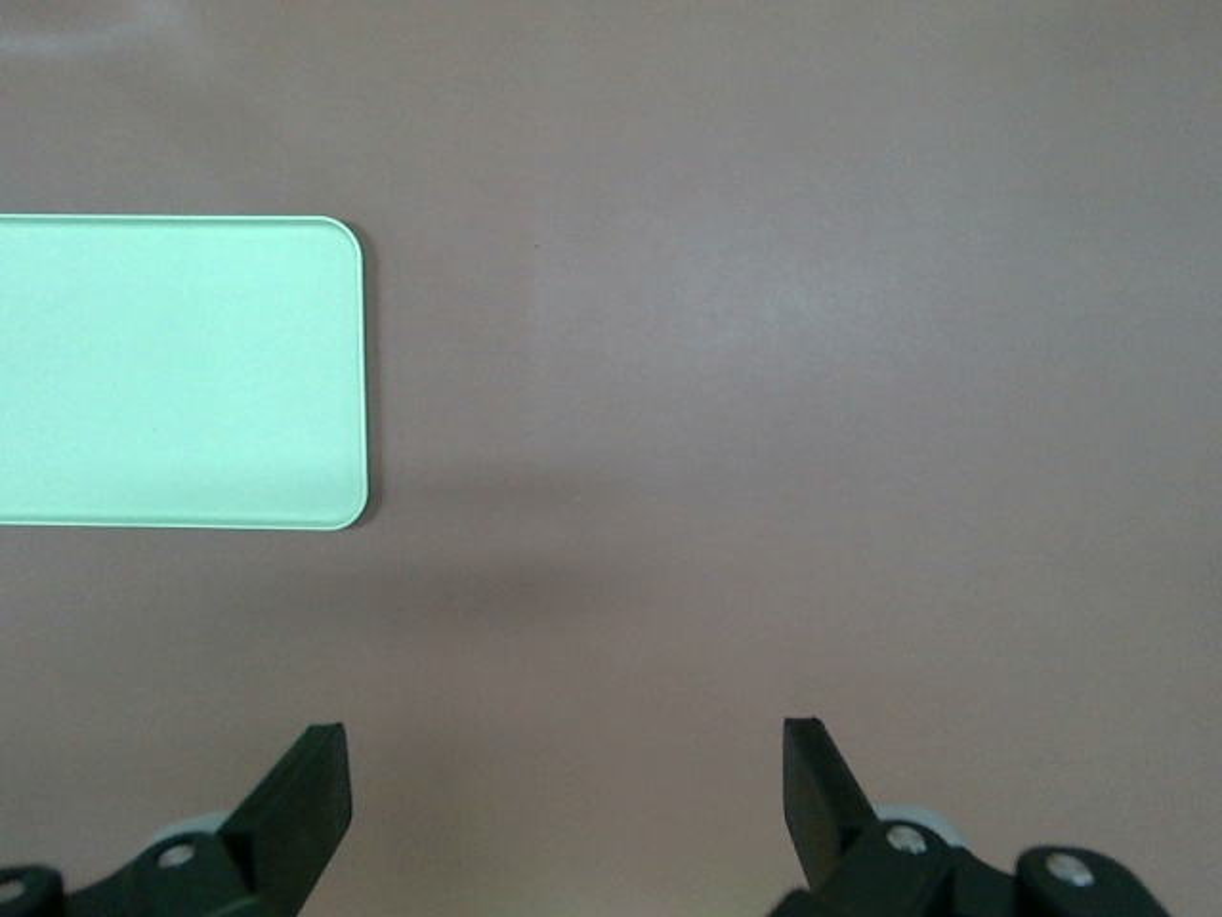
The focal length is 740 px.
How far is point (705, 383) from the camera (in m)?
0.627
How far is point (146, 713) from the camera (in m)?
0.676
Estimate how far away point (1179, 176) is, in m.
0.595
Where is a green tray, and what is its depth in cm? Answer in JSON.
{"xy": [184, 352], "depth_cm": 63.1}
